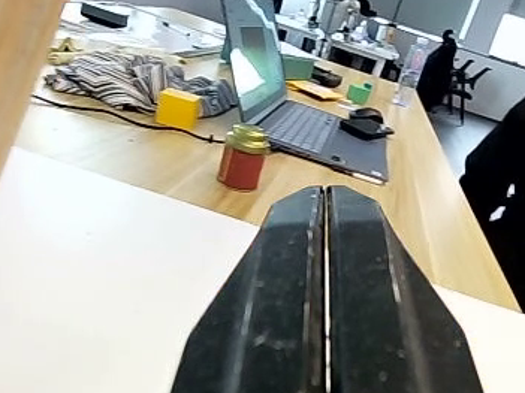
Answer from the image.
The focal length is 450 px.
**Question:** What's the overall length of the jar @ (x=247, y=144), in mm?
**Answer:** 78

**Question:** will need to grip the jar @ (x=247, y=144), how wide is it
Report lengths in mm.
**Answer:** 48

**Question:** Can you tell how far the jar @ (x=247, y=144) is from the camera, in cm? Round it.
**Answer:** 54

